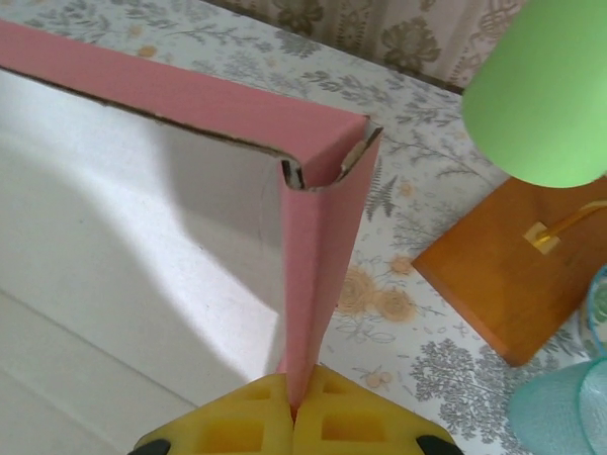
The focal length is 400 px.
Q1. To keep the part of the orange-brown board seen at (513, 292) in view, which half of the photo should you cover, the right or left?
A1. left

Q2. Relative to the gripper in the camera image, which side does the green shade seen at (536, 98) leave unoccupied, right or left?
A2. left

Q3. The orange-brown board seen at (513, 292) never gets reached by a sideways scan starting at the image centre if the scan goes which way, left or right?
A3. left

